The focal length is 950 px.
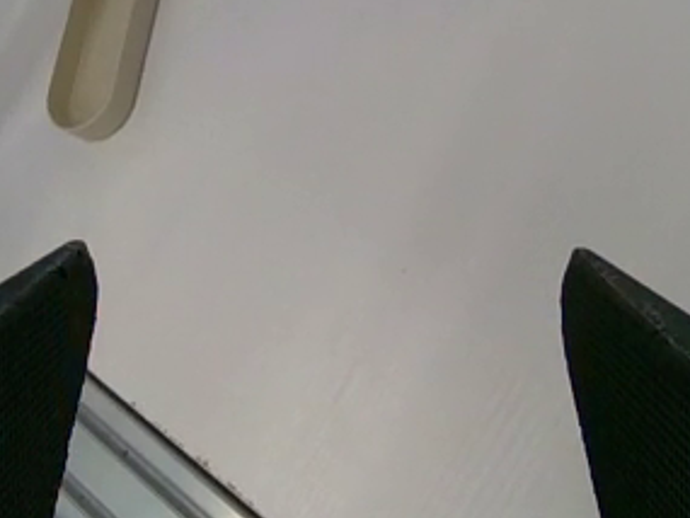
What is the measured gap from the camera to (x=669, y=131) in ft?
1.267

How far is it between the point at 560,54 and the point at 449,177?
0.243 ft

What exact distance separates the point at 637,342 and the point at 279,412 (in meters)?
0.332

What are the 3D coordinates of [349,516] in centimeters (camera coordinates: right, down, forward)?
(0.2, 10.6, 40.8)

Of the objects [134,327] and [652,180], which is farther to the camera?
[134,327]

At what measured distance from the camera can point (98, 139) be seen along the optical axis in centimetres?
51.9

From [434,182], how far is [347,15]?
105 mm

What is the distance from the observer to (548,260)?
396 millimetres

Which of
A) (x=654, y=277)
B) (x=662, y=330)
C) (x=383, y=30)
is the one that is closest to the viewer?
(x=662, y=330)

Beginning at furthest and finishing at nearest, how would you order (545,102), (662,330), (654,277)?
(545,102) > (654,277) > (662,330)

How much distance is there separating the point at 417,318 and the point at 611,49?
0.472 ft

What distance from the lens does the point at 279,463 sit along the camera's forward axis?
1.403 ft

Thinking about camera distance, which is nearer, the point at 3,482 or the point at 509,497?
the point at 3,482

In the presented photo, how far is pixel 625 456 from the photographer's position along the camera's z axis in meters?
0.119

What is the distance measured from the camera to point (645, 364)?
110 mm

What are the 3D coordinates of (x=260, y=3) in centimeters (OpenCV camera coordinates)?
(-4.5, -13.6, 49.5)

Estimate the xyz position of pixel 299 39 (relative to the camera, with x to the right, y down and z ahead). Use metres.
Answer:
(-0.024, -0.112, 0.478)

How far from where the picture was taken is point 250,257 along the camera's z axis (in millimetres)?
460

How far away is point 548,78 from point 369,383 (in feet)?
0.509

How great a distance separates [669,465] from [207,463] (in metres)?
0.360

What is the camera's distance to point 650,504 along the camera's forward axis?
4.35 inches

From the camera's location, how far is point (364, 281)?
1.413ft
